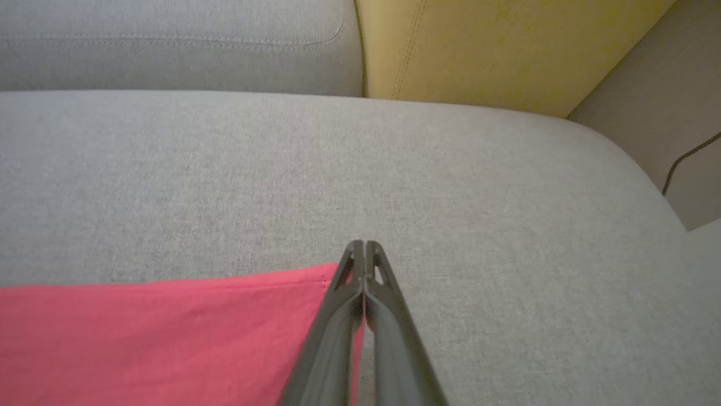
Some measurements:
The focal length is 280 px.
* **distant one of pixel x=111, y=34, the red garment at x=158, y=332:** pixel x=111, y=34
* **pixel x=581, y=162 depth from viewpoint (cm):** 26.3
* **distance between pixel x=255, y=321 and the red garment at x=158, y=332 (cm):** 4.1
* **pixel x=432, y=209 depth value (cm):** 19.5
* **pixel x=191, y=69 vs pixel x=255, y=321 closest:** pixel x=255, y=321
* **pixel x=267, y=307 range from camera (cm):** 13.7
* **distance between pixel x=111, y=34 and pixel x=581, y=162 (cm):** 52.5
